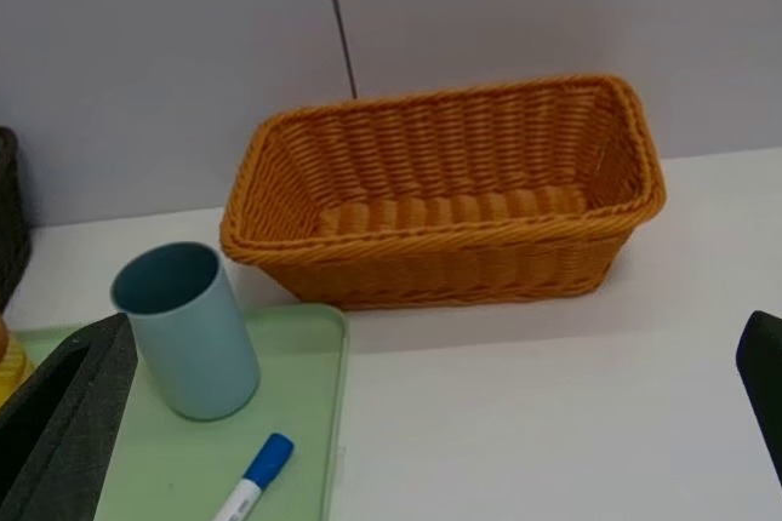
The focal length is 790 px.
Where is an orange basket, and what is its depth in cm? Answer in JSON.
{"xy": [464, 195], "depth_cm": 65.4}
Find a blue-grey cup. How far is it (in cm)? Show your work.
Location: (152, 280)
Edge pixels: (151, 249), (231, 412)
Apparent size = sqrt((231 - 151)**2 + (412 - 249)**2) = 182 px
Physical size ~ 11.6 cm
Distance from the camera = focal length * physical size / apparent size = 790 * 11.6 / 182 = 50.4 cm
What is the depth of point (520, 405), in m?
0.495
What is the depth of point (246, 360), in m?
0.512
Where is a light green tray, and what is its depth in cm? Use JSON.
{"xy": [180, 459], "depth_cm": 50.9}
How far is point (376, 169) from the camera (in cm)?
65.5
